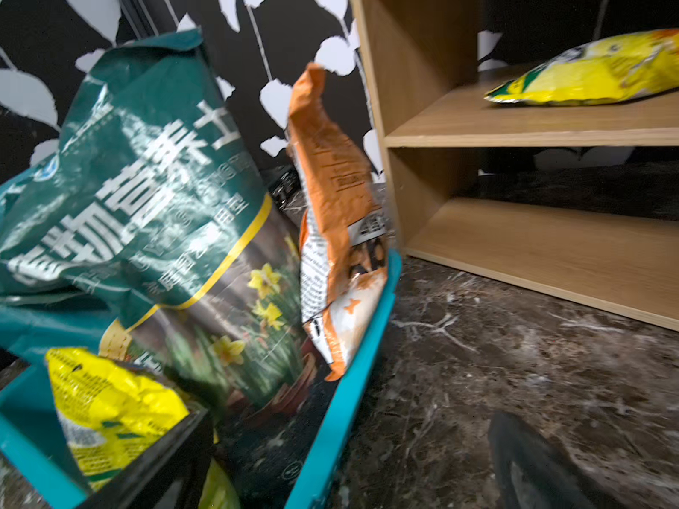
Along the gripper's pointing direction, how far is the fingertip plane from the yellow fertilizer bag at 617,68?
1) 20 cm
2) 10 cm
3) 5 cm
4) 2 cm
-> 1
is the yellow fertilizer bag at 617,68 more right than the gripper fingers
1) No
2) Yes
-> 2
How far ahead of the fingertips, along the approach axis, is the orange fertilizer bag at 343,273?
1) 11 cm
2) 38 cm
3) 21 cm
4) 6 cm
-> 1
